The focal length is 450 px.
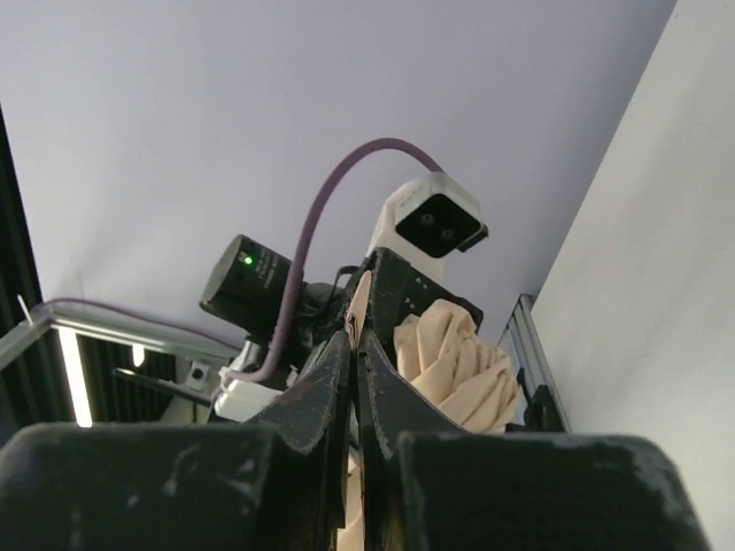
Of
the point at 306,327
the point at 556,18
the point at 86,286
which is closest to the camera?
the point at 306,327

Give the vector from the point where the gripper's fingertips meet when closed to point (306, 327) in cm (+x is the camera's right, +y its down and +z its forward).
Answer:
(-4.0, 1.4, 17.4)

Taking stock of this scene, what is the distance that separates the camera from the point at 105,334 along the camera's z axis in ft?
3.071

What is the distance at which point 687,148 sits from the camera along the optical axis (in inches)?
17.21

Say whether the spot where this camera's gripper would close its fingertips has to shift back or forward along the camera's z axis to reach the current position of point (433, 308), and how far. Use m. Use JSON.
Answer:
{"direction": "forward", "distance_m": 0.100}

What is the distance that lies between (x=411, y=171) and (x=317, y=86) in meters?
0.188

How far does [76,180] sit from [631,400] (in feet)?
2.900

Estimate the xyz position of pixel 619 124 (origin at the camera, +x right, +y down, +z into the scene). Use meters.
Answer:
(0.328, -0.201, 0.579)

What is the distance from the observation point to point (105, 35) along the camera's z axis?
2.099 feet

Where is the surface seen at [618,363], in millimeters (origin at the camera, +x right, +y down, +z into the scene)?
(269, 90, 478)

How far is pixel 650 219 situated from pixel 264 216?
565 mm

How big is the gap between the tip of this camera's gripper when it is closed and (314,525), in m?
0.094

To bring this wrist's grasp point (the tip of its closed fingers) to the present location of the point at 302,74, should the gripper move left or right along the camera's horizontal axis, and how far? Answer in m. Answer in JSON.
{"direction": "left", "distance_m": 0.089}

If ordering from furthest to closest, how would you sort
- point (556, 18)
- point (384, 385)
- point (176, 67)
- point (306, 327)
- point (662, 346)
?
point (176, 67), point (556, 18), point (662, 346), point (306, 327), point (384, 385)

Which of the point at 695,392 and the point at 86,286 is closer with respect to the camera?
the point at 695,392

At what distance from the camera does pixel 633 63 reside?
1.928ft

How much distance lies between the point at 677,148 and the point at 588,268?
179 millimetres

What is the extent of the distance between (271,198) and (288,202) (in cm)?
3.0

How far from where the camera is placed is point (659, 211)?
18.15 inches

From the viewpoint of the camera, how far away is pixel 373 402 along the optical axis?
0.088 m

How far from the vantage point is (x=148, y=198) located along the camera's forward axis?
776mm

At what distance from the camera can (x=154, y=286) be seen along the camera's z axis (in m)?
0.881

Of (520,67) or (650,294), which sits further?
(520,67)

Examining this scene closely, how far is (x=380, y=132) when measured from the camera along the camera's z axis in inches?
26.67

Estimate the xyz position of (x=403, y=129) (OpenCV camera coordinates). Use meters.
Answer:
(0.054, -0.224, 0.671)

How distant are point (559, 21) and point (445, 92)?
167mm

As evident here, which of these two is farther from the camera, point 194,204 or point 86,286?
point 86,286
